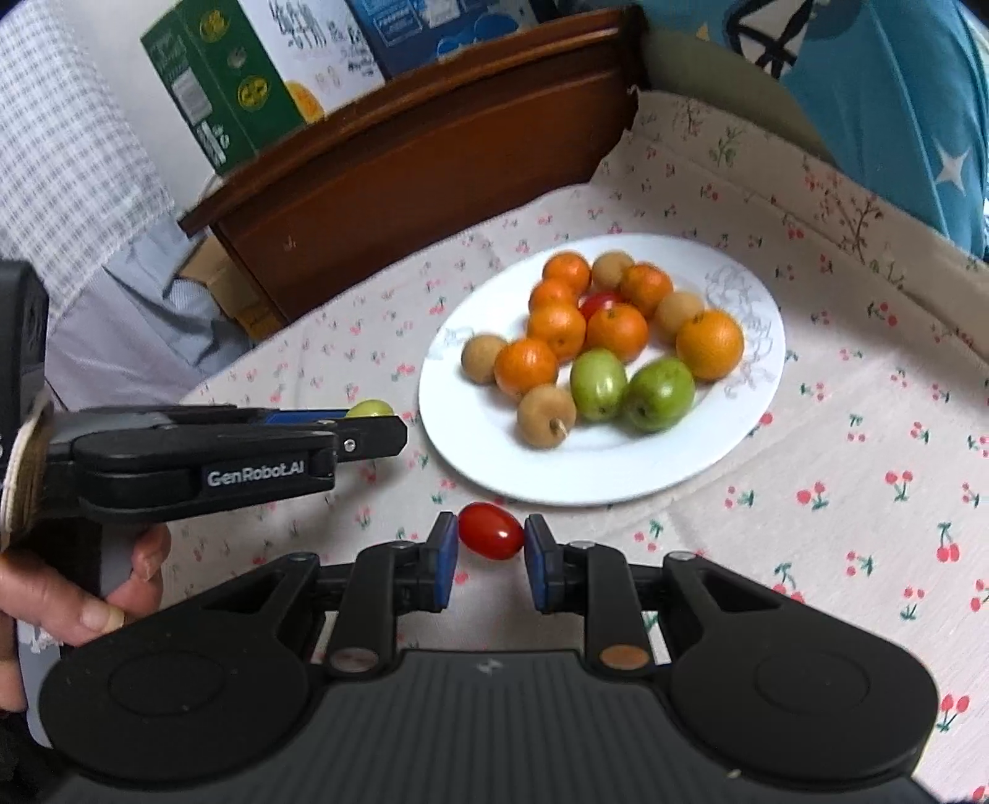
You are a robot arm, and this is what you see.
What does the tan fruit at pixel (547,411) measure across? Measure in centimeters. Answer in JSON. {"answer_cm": 2.7}
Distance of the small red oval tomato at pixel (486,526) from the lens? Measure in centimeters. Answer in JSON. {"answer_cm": 14.5}
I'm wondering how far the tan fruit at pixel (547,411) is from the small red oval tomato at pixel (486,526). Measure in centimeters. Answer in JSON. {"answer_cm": 7.4}
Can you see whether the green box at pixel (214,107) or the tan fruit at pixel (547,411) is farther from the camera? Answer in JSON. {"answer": "green box"}
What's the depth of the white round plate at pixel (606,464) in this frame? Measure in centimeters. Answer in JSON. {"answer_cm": 19.4}
